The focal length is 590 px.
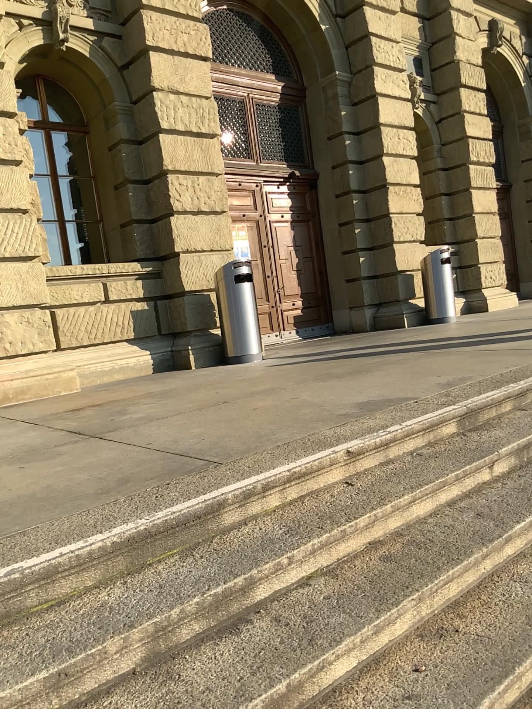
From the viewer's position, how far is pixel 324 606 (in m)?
1.80

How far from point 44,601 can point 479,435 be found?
218cm

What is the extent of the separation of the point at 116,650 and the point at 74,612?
0.18 meters

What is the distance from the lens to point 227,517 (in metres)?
2.17

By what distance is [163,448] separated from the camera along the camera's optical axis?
9.23 feet

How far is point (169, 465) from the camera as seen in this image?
2.55 m

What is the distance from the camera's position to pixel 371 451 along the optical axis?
8.97ft

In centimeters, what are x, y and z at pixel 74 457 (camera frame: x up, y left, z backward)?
(-52, 89, -276)

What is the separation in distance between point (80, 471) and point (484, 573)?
1.67 metres

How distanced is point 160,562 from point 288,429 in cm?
121

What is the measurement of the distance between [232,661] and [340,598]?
42cm

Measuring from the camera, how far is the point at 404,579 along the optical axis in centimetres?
192

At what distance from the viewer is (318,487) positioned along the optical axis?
2.42 metres

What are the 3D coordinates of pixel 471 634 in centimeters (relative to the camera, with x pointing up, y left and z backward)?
(-88, -63, -180)

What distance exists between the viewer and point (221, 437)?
2.95 m

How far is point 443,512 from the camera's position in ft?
7.79

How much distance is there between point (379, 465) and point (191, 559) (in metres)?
1.06

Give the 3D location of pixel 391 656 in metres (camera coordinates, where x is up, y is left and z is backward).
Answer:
(-0.90, -0.37, -1.71)
